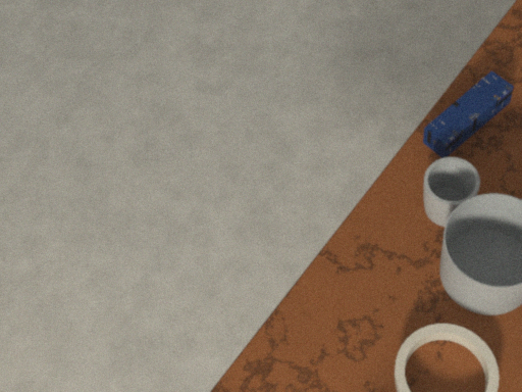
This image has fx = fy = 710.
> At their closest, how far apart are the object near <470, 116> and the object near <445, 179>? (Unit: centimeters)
3.1 cm
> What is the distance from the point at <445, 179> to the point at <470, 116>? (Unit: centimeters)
7.7 cm
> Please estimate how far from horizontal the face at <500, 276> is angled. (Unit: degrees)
0°
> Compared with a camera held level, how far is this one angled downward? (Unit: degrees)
61°
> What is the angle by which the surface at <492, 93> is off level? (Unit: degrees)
0°
